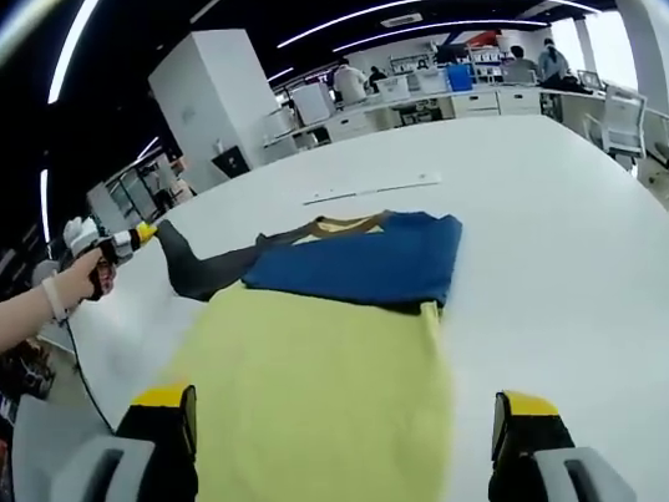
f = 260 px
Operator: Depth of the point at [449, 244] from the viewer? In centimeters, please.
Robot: 28 cm
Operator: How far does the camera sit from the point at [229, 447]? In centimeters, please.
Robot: 17 cm
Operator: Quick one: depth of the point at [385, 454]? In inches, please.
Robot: 5 in
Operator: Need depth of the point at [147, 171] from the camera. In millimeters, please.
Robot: 4468 mm
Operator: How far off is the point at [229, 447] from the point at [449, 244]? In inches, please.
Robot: 12 in
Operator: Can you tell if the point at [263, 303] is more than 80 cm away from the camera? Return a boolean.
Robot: false
